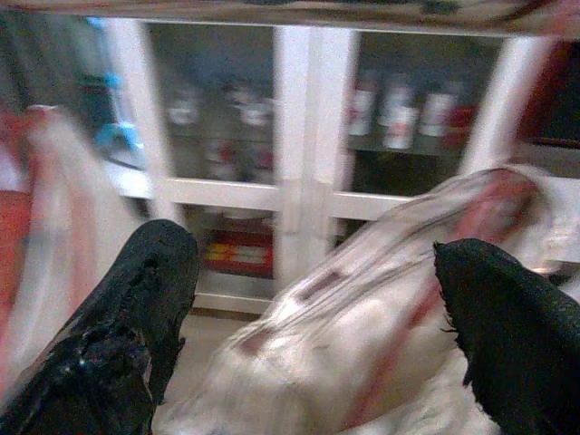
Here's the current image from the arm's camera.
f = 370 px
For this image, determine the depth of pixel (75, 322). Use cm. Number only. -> 6.1
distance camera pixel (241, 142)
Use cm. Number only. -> 87.4
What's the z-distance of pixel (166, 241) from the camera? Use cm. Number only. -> 8.5
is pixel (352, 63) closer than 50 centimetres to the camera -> no
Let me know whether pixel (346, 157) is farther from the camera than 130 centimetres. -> no
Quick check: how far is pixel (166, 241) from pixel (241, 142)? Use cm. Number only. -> 81.1
